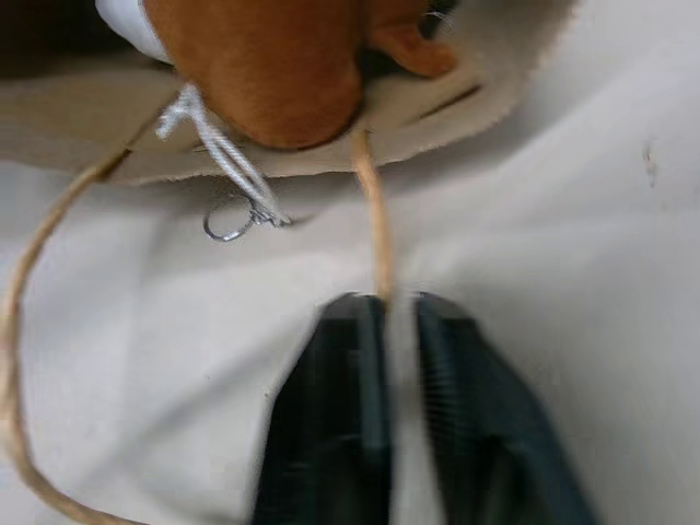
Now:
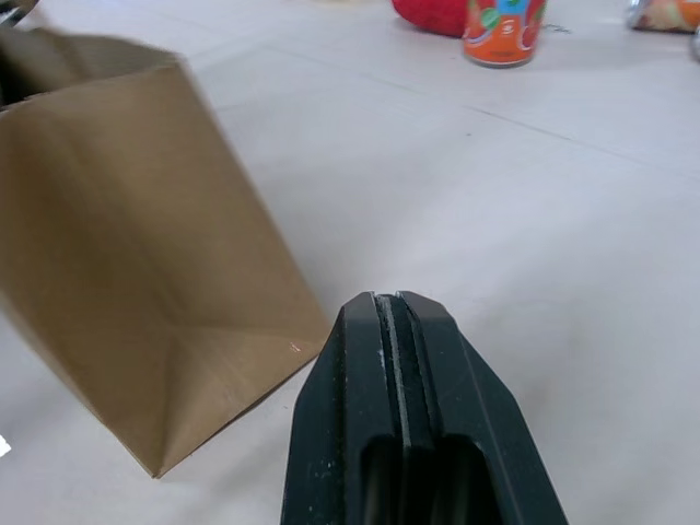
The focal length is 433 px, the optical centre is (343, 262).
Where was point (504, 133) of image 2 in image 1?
out of view
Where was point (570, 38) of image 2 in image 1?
out of view
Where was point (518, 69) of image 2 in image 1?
out of view
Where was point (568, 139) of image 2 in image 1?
out of view
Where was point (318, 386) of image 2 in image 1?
on the gripper
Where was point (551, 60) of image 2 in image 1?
out of view
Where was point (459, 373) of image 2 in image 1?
on the gripper
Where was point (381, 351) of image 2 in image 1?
on the gripper
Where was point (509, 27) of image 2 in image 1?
out of view
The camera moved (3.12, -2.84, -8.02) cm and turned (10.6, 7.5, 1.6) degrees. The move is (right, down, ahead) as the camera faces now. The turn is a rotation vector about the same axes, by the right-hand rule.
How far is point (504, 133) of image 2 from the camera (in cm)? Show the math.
In image 1: out of view, so can't triangulate
Estimated depth ≈ 30.2 cm
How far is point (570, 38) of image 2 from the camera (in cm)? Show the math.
In image 1: out of view, so can't triangulate
Estimated depth ≈ 38.3 cm
